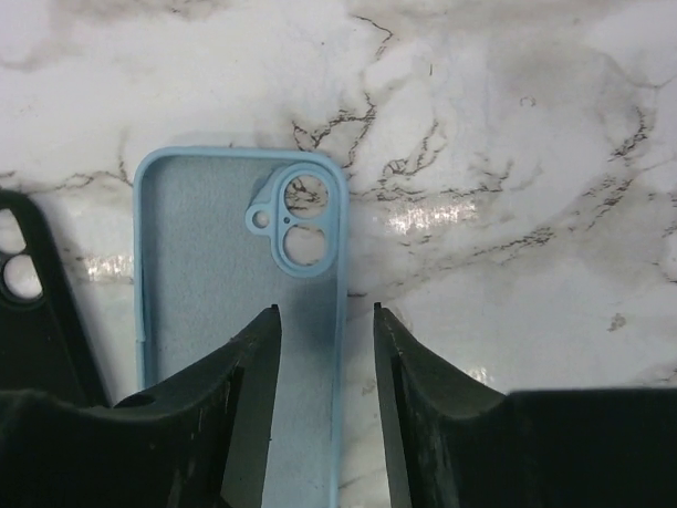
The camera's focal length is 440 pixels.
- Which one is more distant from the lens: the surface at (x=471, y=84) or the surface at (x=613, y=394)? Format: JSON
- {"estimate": "surface at (x=471, y=84)"}
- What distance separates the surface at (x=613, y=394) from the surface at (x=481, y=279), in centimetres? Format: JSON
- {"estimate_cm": 13.8}
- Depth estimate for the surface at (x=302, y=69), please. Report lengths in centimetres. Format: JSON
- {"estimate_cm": 15.8}
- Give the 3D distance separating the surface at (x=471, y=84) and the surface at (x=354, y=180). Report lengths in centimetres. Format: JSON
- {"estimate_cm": 5.6}
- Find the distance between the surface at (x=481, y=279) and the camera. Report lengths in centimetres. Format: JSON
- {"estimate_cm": 16.9}
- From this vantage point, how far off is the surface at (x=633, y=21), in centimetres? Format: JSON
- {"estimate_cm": 15.8}
